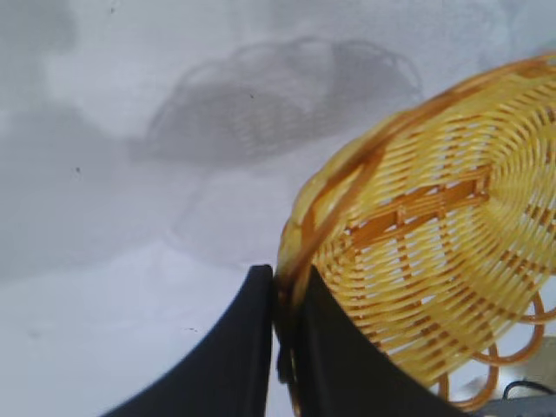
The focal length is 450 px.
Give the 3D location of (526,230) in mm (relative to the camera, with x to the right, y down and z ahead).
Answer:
(113, 16, 210)

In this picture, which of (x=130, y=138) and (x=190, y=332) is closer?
(x=130, y=138)

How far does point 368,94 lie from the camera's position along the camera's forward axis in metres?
0.271

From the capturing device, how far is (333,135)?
269 mm

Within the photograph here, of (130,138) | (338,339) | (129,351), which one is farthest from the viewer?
(129,351)

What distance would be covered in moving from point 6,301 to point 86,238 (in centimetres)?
4.6

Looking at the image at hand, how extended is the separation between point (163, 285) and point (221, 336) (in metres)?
0.176

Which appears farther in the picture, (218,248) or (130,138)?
(218,248)

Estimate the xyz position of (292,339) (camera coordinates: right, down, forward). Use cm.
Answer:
(0.2, 3.2, 10.0)

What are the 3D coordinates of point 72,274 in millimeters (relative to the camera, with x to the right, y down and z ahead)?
(-107, 39, 229)

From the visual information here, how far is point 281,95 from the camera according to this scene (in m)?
0.251

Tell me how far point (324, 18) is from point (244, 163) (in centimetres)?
9.1

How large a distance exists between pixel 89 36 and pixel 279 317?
0.169 metres

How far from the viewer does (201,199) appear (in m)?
0.248

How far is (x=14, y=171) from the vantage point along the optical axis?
0.679ft

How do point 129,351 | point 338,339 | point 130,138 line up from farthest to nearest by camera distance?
point 129,351 → point 130,138 → point 338,339

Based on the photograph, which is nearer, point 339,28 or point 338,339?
point 338,339

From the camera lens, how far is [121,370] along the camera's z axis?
25.3 centimetres

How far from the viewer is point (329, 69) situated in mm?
257

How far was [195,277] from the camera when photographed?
258mm

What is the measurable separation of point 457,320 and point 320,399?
14.8 cm

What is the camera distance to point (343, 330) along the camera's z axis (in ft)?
0.289

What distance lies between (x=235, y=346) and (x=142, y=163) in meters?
0.168
